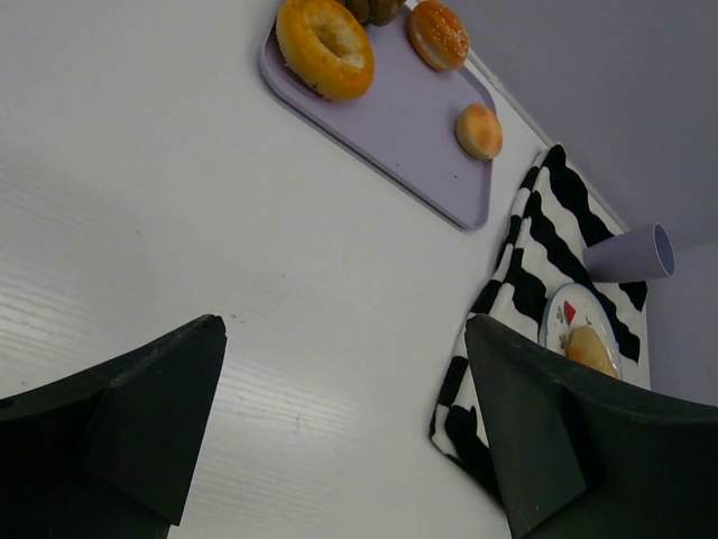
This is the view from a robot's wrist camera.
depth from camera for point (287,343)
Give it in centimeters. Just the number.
32.1

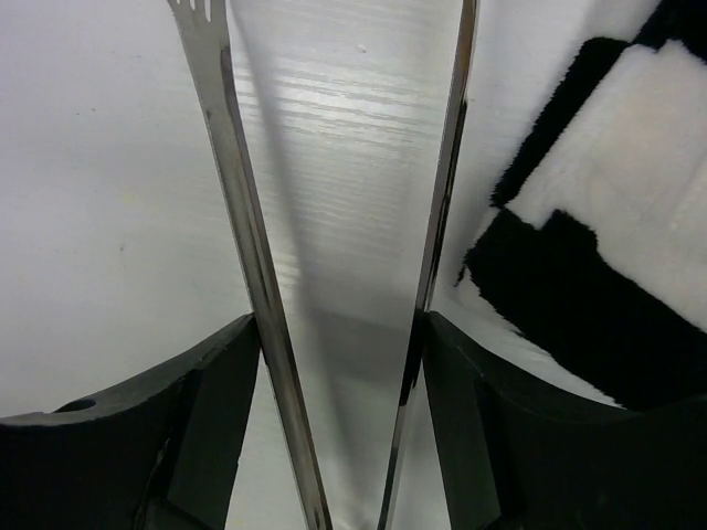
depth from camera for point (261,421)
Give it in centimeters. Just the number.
18.0

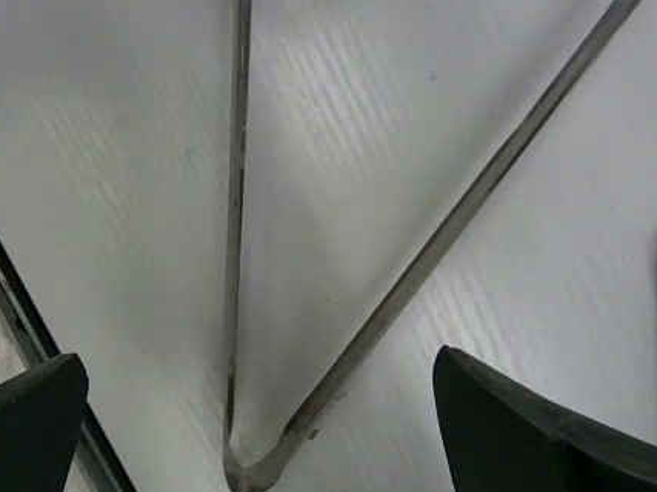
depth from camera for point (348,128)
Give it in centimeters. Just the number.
20.8

